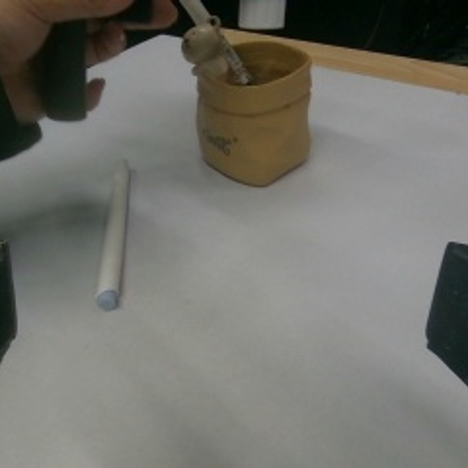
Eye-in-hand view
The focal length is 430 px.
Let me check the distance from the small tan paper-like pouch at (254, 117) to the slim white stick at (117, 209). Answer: 11.1 centimetres.
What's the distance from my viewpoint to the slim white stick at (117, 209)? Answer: 29.9 centimetres.
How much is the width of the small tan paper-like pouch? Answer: 7.4 centimetres.
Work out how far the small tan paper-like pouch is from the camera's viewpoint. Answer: 26.6 centimetres.
